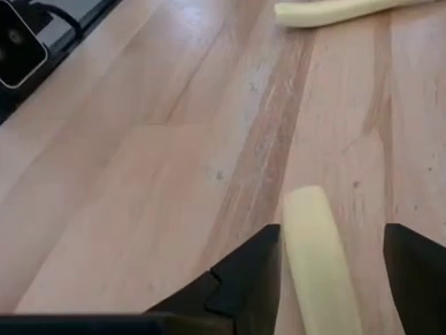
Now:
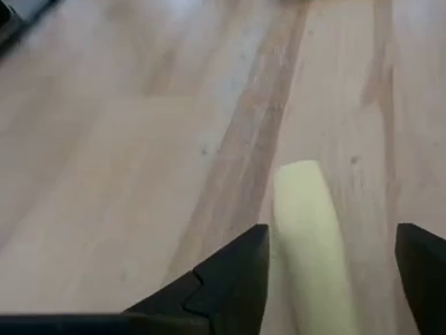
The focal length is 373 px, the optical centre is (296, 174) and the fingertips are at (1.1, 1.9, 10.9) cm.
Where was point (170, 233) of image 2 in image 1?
[191, 248]
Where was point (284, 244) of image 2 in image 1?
[293, 261]
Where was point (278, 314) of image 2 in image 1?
[290, 326]
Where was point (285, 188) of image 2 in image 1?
[293, 211]
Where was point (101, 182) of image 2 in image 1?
[128, 201]
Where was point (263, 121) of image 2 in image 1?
[273, 148]
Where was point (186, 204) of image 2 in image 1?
[205, 223]
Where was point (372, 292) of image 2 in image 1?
[373, 305]
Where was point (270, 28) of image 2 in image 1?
[279, 61]
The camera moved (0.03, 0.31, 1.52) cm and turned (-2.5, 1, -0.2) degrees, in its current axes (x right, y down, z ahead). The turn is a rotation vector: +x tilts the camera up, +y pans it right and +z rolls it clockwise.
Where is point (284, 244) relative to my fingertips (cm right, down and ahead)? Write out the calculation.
Match in image 1: (293, 261)
Lens distortion: small
Corrected for the turn = (293, 261) rotated by (2.5, -1, 0.2) degrees = (286, 244)
Parallax in x = 286 - 284 = 2 px, too small to triangulate
Depth by eye ≈ 11.4 cm
Right of the camera = (x - centre x) * depth / focal length = (284 - 296) * 11.4 / 373 = -0.4 cm
Down from the camera = (y - centre y) * depth / focal length = (244 - 174) * 11.4 / 373 = 2.1 cm
Offset = (right, down, depth) - fingertips = (-0.4, 2.1, 11.4) - (1.1, 1.9, 10.9) = (-1.5, 0.2, 0.5) cm
Between the fingers? yes
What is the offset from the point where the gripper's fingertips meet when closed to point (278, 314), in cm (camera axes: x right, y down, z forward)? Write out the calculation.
Match in image 1: (290, 326)
Lens distortion: small
Corrected for the turn = (290, 326) rotated by (2.5, -1, 0.2) degrees = (283, 307)
Parallax in y = 307 - 314 = -7 px, too small to triangulate
Depth by eye ≈ 10.8 cm
Right of the camera = (x - centre x) * depth / focal length = (278 - 296) * 10.8 / 373 = -0.5 cm
Down from the camera = (y - centre y) * depth / focal length = (314 - 174) * 10.8 / 373 = 4.1 cm
Offset = (right, down, depth) - fingertips = (-0.5, 4.1, 10.8) - (1.1, 1.9, 10.9) = (-1.6, 2.2, -0.1) cm
Between the fingers? no
